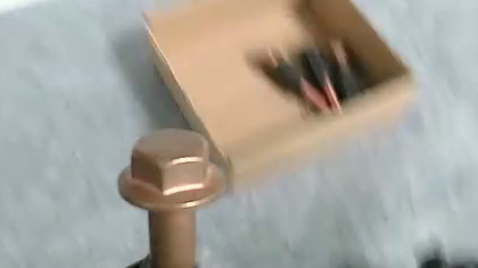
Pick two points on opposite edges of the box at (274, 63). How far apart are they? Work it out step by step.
True size ≈ 16.2 cm
Edges: (178, 104), (369, 24)
Size in the image = √((369 − 178)² + (104 − 24)²) = 207 px
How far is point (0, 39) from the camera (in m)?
0.468
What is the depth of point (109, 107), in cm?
42.8
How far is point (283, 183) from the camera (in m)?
0.388
